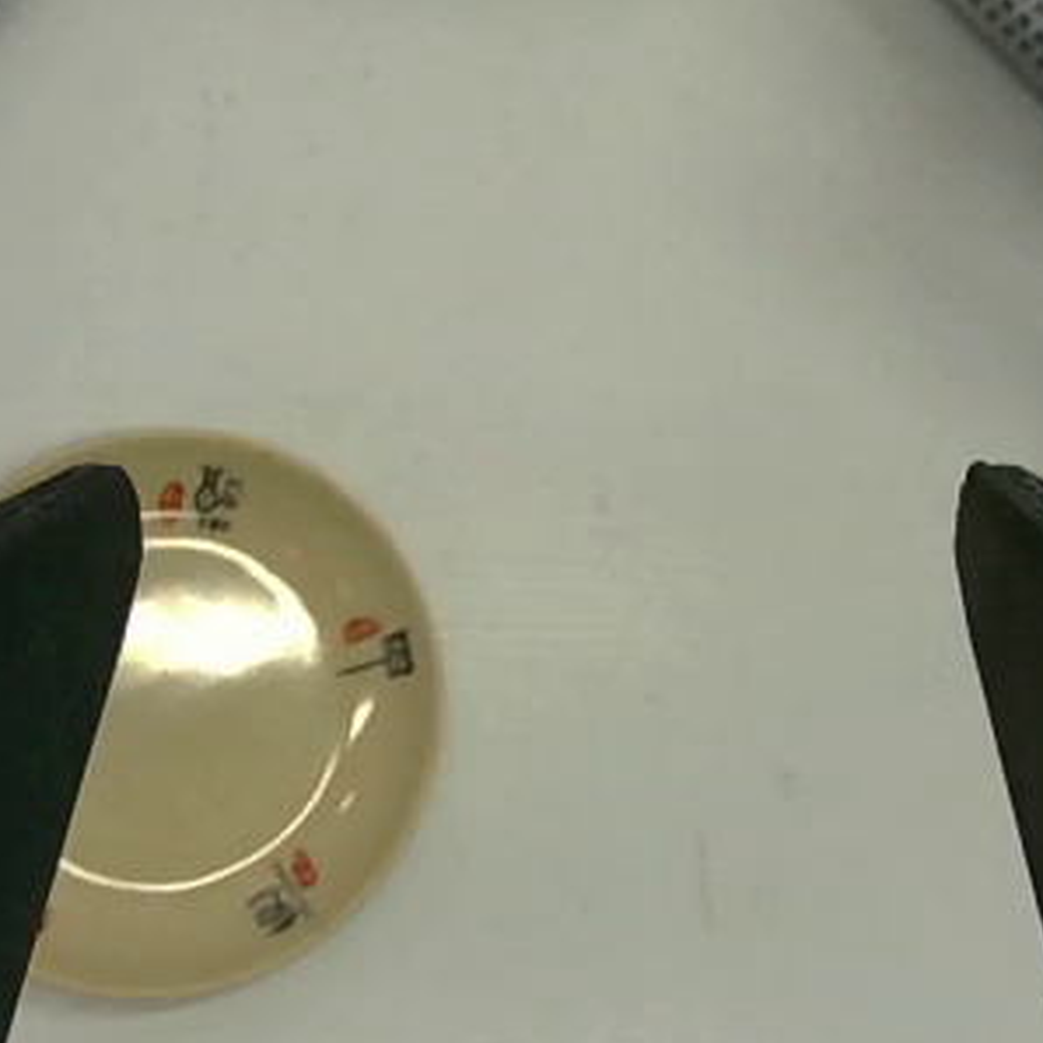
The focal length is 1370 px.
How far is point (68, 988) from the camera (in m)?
0.34
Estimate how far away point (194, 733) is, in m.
0.38
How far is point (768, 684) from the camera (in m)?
0.46
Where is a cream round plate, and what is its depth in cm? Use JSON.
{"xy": [264, 761], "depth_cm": 38.3}
